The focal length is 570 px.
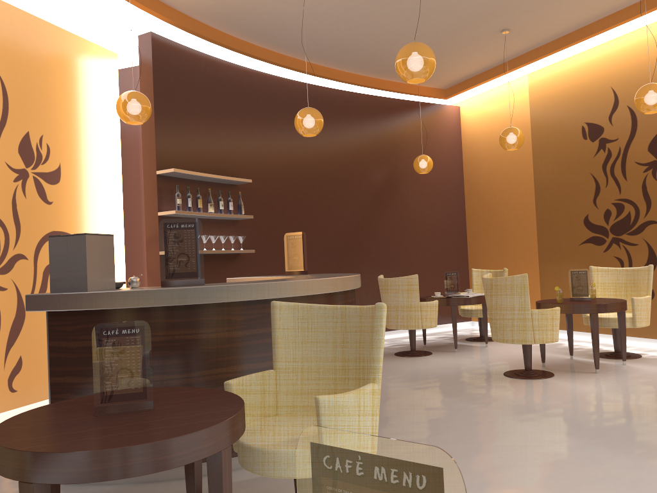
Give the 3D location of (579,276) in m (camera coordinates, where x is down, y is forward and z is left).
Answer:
(0.32, 6.02, -2.65)

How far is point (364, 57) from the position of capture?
25.7 ft

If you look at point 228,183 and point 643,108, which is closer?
point 643,108

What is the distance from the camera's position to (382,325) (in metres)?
2.45

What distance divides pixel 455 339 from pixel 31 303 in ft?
17.1

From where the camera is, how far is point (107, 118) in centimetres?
654

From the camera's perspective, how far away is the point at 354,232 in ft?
28.1

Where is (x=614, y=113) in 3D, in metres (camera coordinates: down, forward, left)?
(-1.70, 7.25, -3.65)

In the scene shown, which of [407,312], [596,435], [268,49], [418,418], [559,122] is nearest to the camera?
[596,435]

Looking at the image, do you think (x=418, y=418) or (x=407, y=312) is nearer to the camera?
(x=418, y=418)

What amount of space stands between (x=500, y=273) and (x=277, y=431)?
21.0 feet

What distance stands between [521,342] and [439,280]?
4.07m

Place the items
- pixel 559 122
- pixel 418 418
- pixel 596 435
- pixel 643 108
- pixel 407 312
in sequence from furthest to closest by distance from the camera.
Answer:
pixel 559 122 → pixel 407 312 → pixel 643 108 → pixel 418 418 → pixel 596 435

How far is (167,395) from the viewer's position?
238 centimetres

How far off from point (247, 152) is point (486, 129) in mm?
4153

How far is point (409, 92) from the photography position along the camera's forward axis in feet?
29.8

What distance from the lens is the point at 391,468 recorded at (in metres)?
0.58

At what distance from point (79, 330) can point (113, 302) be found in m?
0.28

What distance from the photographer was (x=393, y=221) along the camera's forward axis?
9010 millimetres

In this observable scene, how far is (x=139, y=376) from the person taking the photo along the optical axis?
7.02 feet

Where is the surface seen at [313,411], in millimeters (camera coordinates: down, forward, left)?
(820, 2836, 75)

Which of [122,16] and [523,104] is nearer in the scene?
[122,16]

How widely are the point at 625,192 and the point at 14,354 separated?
709 cm
